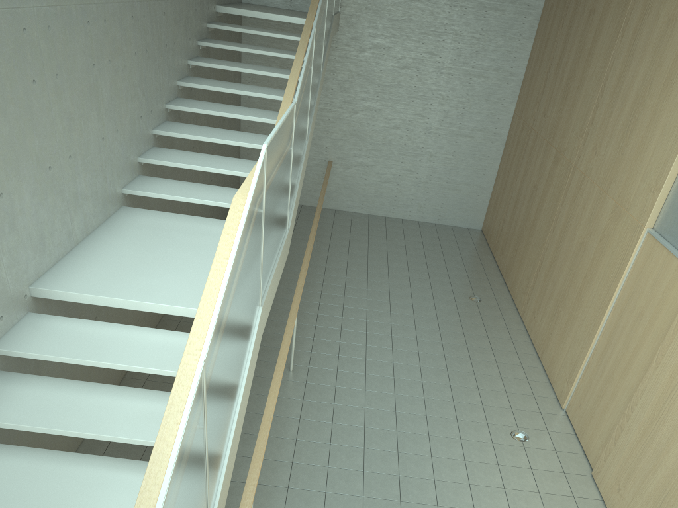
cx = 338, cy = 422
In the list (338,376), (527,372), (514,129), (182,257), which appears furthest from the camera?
(514,129)

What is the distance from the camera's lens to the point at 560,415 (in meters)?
6.16

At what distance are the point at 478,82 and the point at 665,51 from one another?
16.5 ft

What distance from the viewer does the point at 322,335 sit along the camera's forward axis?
6.93m

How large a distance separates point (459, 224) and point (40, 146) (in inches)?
339

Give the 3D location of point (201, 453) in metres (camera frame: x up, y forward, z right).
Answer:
(-0.14, 2.46, -0.60)

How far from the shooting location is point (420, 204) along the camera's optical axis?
10.7 metres

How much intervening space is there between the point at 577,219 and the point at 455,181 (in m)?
4.50

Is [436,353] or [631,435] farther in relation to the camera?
[436,353]

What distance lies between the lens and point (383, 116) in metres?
9.79

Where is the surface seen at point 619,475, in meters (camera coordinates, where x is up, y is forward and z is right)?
(-0.47, 4.92, 2.45)

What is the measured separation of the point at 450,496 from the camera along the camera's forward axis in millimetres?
4947

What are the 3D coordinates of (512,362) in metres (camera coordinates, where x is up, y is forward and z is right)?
(0.73, 6.95, 2.14)

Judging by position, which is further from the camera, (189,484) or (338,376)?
(338,376)

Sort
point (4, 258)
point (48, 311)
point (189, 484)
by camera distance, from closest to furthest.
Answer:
point (189, 484), point (4, 258), point (48, 311)

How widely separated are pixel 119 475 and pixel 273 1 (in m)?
9.03

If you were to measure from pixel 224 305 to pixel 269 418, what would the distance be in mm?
1641

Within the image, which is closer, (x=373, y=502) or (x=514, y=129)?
(x=373, y=502)

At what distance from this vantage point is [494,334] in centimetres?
750

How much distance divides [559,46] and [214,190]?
574cm

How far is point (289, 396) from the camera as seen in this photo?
583 cm

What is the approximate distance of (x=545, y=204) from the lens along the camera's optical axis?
24.9 feet

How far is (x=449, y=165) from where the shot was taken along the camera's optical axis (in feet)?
33.6
